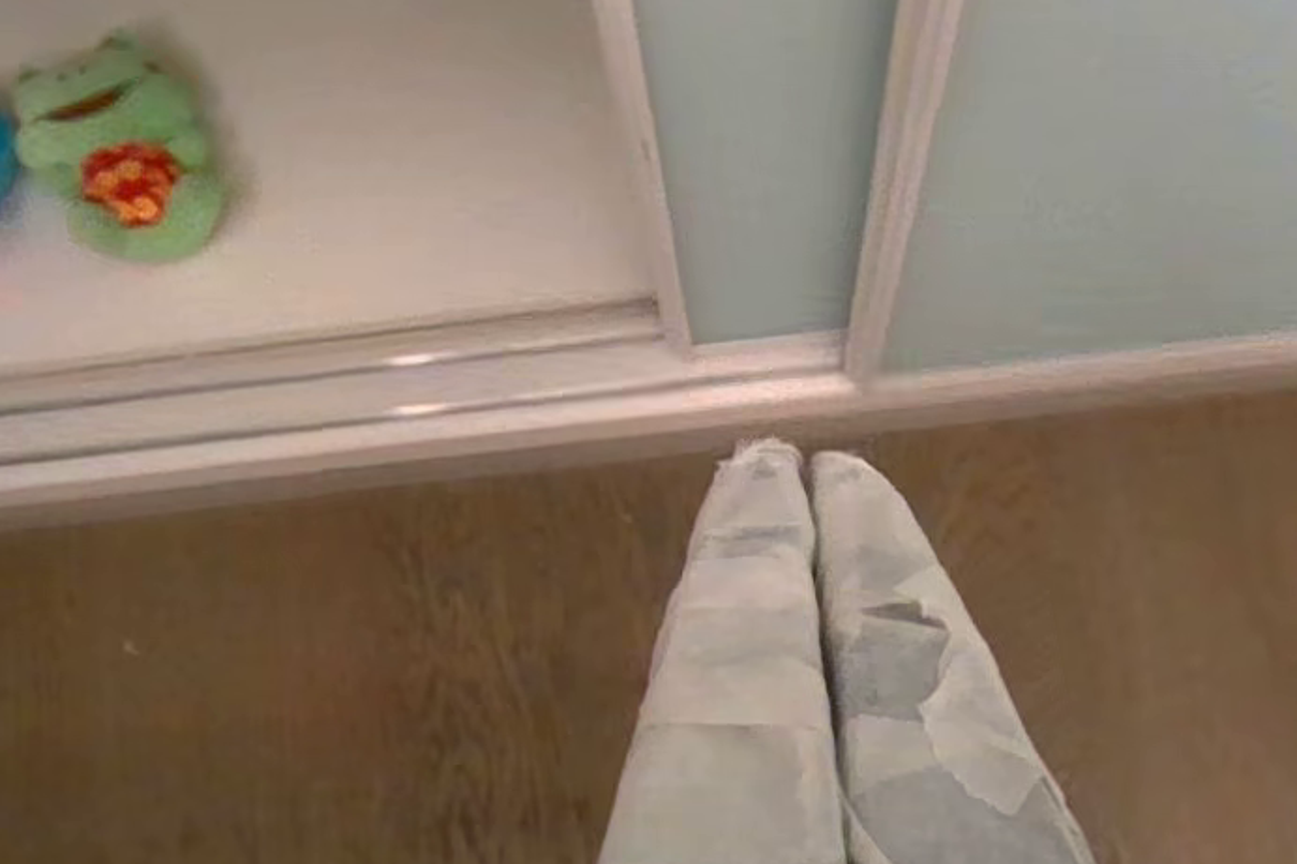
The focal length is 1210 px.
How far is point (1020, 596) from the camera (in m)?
0.977
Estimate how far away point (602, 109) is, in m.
0.978
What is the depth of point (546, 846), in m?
0.944
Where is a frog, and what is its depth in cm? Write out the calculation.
Location: (111, 137)
Opposite edges: (76, 57), (161, 261)
Span in the image = √((161 - 76)² + (261 - 57)²) = 221 px
Real span ≈ 17.1 cm
Depth = focal length × real span / span in the image = 1210 × 17.1 / 221 = 93.6 cm
